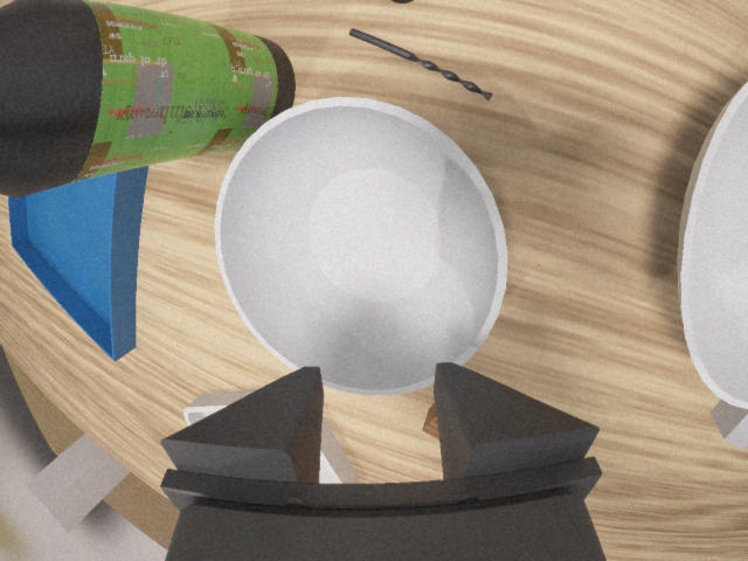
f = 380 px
Measured from the fingertips, the drill bit is 0.118 m away.
Measured from the fingertips, the bowl at column 360, row 244 is 0.069 m away.
Measured from the fingertips, the cube at column 732, row 423 is 0.182 m away.
Measured from the fingertips, the tray at column 78, row 251 is 0.288 m away.
Measured from the fingertips, the point at column 558, row 69 is 0.129 m away.
Measured from the fingertips, the point at column 339, row 84 is 0.118 m away.
The bottle is at a depth of 0.072 m.
In this camera frame, the fingers aim at the bottle once they move up.
